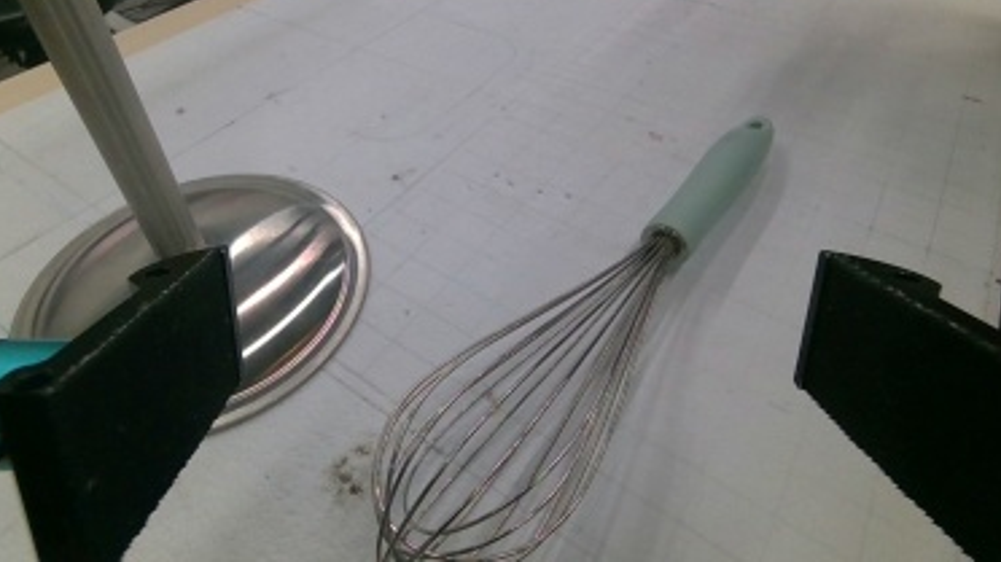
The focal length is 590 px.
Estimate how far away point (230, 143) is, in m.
0.329
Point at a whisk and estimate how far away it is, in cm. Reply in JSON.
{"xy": [491, 450], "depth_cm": 20.1}
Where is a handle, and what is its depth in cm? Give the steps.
Pixel: (730, 162)
Opposite edges: (695, 170), (733, 200)
Span in pixels = sqrt((733 - 695)^2 + (200 - 170)^2) = 48 px
True span ≈ 2.2 cm
Depth = focal length * true span / span in pixels = 590 * 2.2 / 48 = 27.0 cm
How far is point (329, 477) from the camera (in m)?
0.195
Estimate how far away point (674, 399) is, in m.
0.213
